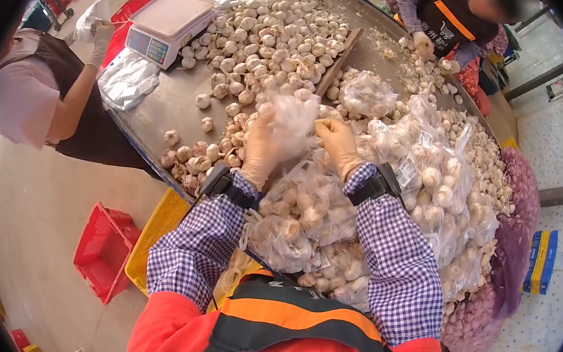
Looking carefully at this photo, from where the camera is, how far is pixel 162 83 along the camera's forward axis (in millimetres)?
608

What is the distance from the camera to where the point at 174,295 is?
0.230 m

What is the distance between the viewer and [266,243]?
1.381 feet

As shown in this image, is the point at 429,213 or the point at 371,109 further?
the point at 371,109

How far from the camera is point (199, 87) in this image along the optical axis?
0.611 meters

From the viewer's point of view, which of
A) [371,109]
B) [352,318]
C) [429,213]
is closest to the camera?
[352,318]

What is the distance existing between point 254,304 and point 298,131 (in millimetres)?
320

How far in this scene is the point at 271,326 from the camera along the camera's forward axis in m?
0.209

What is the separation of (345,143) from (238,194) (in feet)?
0.707

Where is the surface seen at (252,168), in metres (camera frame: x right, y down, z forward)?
(-0.054, -0.014, 0.391)

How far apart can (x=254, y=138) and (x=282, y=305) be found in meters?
0.309

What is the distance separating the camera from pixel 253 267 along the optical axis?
0.749 meters

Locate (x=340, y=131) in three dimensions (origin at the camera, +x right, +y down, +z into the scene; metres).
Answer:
(0.111, -0.085, 0.374)

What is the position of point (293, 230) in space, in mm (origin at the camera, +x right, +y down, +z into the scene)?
(27, 117, 438)

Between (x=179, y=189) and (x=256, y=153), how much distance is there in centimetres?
23.3

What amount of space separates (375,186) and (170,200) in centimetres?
61.4

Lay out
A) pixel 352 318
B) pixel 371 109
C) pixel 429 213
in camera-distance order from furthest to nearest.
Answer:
pixel 371 109 > pixel 429 213 > pixel 352 318

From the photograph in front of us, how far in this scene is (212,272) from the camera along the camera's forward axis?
0.331 metres

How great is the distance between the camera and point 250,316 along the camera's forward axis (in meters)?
0.217

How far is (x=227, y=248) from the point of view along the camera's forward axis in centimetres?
38.0

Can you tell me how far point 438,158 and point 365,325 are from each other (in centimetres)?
37.7
